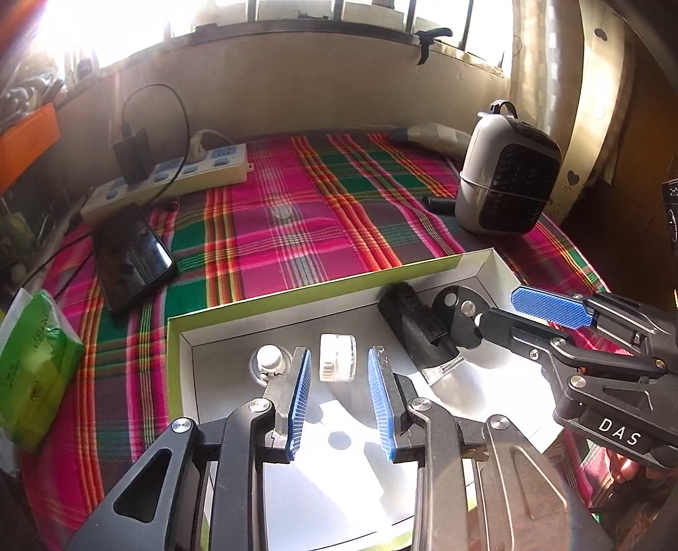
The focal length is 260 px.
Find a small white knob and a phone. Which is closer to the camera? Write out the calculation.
Small white knob: pixel (337, 349), depth ≈ 13.8 cm
Phone: pixel (135, 262), depth ≈ 18.5 cm
Comparison: 13.8 < 18.5
Closer to the camera: small white knob
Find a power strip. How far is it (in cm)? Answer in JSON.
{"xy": [224, 165], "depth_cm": 26.5}
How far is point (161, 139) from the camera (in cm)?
31.2
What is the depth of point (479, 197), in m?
0.214
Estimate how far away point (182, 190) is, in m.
0.260
